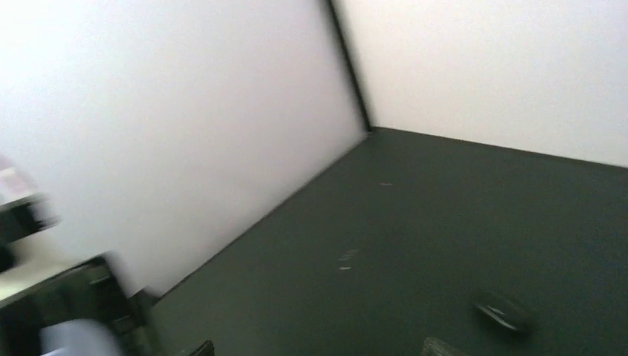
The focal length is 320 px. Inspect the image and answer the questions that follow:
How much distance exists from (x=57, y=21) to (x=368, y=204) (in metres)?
0.637

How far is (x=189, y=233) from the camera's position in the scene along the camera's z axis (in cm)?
74.4

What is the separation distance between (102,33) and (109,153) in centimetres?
21.6

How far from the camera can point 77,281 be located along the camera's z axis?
0.202 meters

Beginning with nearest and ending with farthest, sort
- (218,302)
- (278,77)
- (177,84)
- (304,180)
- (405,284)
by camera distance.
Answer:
(405,284), (218,302), (177,84), (278,77), (304,180)

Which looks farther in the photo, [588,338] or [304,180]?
[304,180]

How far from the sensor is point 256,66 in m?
0.738

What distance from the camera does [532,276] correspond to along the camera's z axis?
42.2 centimetres

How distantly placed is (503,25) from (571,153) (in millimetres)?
258

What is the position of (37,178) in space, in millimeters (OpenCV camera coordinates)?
(-479, -1, 557)

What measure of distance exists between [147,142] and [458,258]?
609 mm

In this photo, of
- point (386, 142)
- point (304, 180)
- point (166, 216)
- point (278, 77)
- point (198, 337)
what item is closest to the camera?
point (198, 337)

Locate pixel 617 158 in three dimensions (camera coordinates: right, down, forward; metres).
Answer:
(0.501, -0.034, 0.518)

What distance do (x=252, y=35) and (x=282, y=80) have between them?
0.406ft

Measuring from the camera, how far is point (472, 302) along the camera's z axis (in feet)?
1.392

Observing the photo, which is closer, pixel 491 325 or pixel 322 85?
pixel 491 325

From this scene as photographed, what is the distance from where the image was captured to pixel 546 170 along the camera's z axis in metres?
0.559

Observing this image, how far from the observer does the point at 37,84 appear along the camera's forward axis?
1.728ft

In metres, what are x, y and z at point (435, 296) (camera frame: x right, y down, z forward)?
(0.176, 0.165, 0.451)

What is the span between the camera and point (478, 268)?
18.10 inches

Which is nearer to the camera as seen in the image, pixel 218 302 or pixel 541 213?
pixel 541 213

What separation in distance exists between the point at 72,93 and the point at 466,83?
0.743m

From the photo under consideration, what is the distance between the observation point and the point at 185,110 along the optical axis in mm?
673
